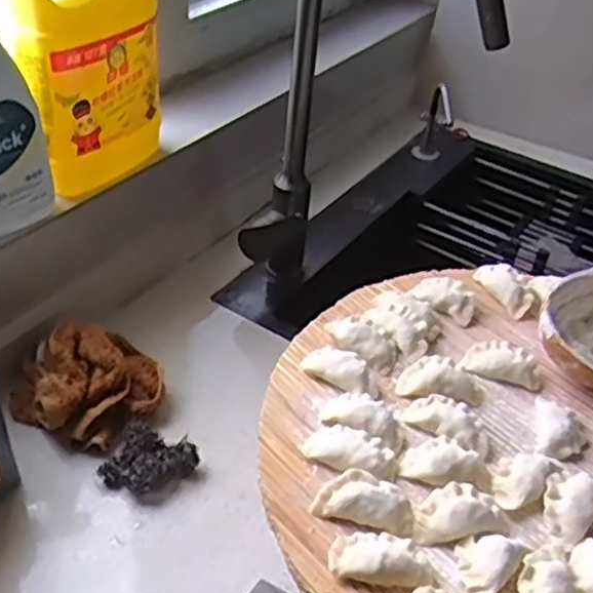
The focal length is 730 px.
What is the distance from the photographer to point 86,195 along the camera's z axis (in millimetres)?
745

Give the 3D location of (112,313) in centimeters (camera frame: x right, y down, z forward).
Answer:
(-21.4, 2.0, 83.9)

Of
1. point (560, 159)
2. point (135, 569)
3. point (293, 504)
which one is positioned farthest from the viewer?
point (560, 159)

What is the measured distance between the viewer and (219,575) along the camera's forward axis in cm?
58.6

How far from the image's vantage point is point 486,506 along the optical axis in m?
0.501

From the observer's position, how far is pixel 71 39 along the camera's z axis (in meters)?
0.632

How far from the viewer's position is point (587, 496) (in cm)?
51.0

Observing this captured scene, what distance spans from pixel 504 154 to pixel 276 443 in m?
0.797

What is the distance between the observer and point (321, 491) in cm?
49.5

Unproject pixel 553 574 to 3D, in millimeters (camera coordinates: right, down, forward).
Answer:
(160, 173, 459)

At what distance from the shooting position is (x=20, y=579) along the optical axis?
0.562 m

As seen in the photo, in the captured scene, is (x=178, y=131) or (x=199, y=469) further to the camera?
(x=178, y=131)

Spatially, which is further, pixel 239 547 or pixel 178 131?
pixel 178 131

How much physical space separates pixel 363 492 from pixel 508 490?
11.1 cm

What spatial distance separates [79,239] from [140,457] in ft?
0.966

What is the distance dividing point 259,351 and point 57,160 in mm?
305

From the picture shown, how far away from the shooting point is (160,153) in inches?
32.22

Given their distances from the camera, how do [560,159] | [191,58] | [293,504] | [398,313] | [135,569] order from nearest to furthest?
[293,504] < [135,569] < [398,313] < [191,58] < [560,159]

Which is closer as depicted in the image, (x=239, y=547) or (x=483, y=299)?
(x=239, y=547)

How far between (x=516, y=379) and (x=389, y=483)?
0.179 metres

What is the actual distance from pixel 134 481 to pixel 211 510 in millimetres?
72

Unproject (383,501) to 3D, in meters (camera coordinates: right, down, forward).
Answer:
(0.058, 0.136, 0.488)

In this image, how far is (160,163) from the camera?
845 mm
